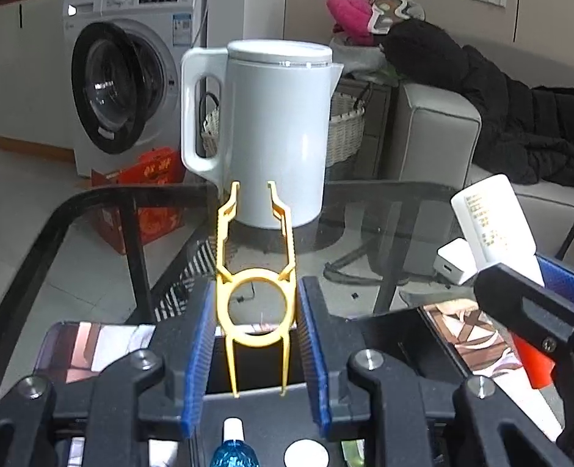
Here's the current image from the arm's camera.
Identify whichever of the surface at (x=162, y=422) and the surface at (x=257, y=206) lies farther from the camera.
Looks like the surface at (x=257, y=206).

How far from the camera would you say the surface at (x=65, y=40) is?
It's 110.6 cm away.

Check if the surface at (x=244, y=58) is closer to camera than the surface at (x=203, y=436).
No.

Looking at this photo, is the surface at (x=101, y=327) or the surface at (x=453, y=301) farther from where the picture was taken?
The surface at (x=453, y=301) is farther.

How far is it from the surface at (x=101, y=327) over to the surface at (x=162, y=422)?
Looks like 28.2 cm.

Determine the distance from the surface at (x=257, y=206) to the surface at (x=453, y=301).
About 26.4 cm apart.

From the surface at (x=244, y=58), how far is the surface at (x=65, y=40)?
Approximately 119.2 cm.

